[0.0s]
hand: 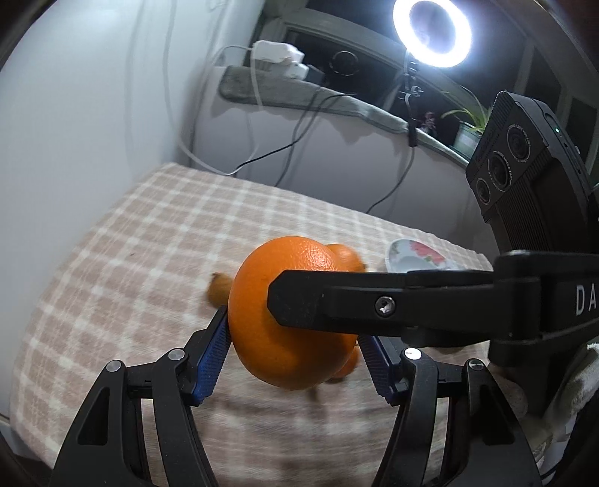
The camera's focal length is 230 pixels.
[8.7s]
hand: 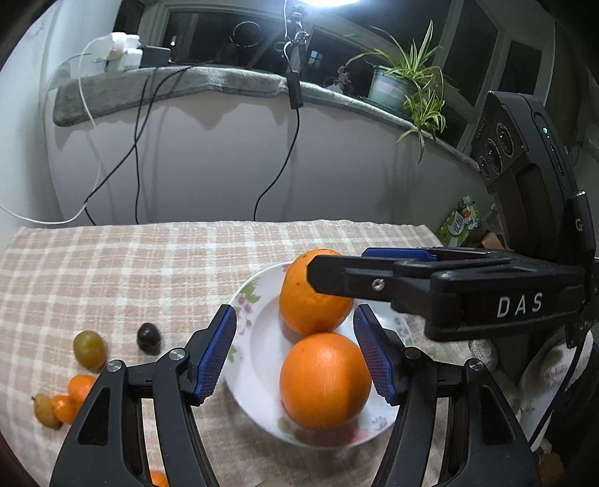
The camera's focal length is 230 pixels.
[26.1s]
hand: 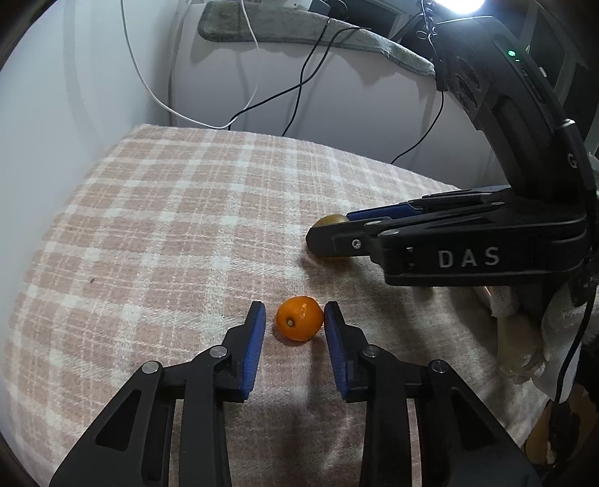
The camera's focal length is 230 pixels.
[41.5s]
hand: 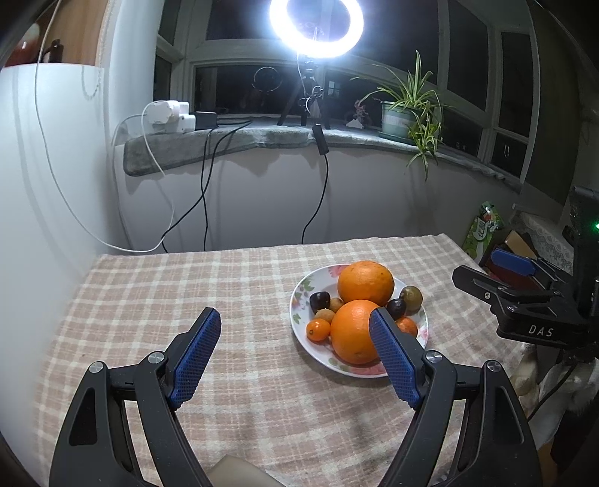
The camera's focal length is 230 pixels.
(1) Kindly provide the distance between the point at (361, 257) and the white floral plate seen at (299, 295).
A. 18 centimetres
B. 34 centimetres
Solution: A. 18 centimetres
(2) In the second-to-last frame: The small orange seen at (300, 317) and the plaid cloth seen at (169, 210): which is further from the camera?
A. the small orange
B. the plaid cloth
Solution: B. the plaid cloth
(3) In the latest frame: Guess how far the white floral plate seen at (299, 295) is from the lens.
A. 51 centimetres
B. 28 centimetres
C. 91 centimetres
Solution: B. 28 centimetres
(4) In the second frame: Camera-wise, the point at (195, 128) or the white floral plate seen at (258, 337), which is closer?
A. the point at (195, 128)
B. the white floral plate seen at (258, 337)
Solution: B. the white floral plate seen at (258, 337)
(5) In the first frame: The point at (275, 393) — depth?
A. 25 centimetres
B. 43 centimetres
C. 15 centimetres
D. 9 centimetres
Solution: C. 15 centimetres
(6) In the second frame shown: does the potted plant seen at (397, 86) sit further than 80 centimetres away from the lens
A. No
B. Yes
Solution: A. No
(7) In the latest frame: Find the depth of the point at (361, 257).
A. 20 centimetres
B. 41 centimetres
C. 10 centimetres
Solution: B. 41 centimetres
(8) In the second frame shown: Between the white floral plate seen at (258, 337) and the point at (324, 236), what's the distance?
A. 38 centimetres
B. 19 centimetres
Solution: B. 19 centimetres
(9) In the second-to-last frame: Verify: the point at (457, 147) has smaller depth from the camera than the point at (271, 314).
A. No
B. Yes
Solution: A. No
